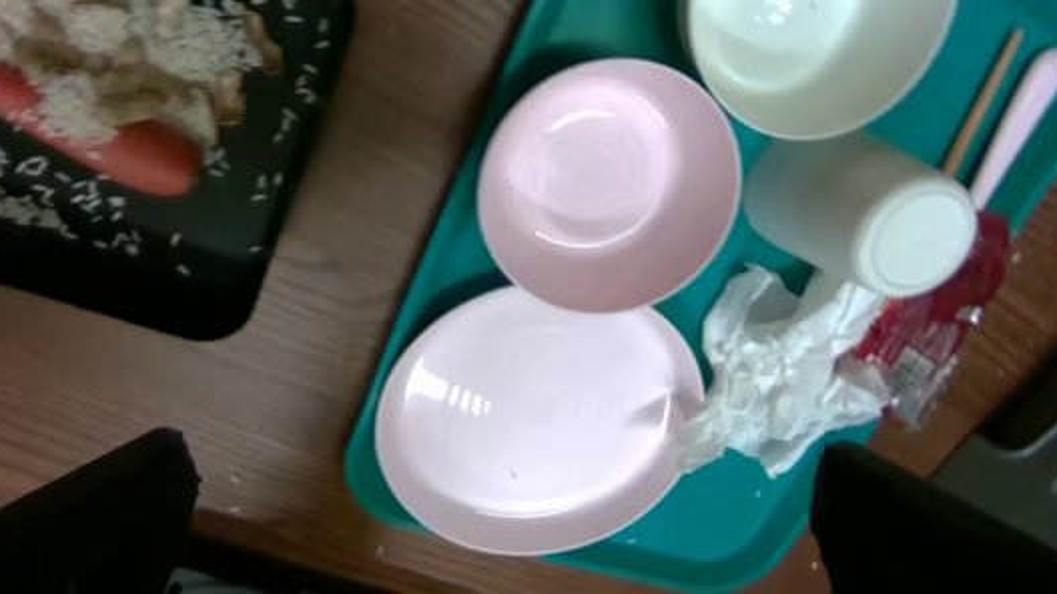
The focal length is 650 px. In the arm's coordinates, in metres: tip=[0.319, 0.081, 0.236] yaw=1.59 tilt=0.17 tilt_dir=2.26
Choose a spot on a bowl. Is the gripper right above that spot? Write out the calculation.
Bowl: at (608, 185)
Going straight down, the gripper lands at: (438, 133)
Gap right in the picture ≈ 0.085 m
Gap up in the picture ≈ -0.028 m
Picture right, in the arm's axes = (cos(yaw), sin(yaw)) = (cos(1.59), sin(1.59)) = (-0.019, 1.000)
Picture up, in the arm's axes = (-sin(yaw), cos(yaw)) = (-1.000, -0.019)
Move = gap right × picture right + gap up × picture up = 0.085 × (-0.019, 1.000) + (-0.028) × (-1.000, -0.019) = (0.026, 0.086) m
Target = tip + move = (0.319, 0.081) + (0.026, 0.086) = (0.345, 0.167) m
Distance to move = √(0.026² + 0.086²) = 0.090 m
Lined up (within 0.02 m)? 0.090 ≥ 0.02, so no
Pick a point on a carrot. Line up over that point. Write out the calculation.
Carrot: at (149, 159)
Going straight down, the gripper lands at: (438, 133)
Gap right in the picture ≈ -0.127 m
Gap up in the picture ≈ -0.005 m
Picture right, in the arm's axes = (cos(yaw), sin(yaw)) = (cos(1.59), sin(1.59)) = (-0.019, 1.000)
Picture up, in the arm's axes = (-sin(yaw), cos(yaw)) = (-1.000, -0.019)
Move = gap right × picture right + gap up × picture up = -0.127 × (-0.019, 1.000) + (-0.005) × (-1.000, -0.019) = (0.007, -0.127) m
Target = tip + move = (0.319, 0.081) + (0.007, -0.127) = (0.326, -0.046) m
Distance to move = √(0.007² + (-0.127)²) = 0.127 m
Lined up before the move (within 0.02 m)? 0.127 ≥ 0.02, so no
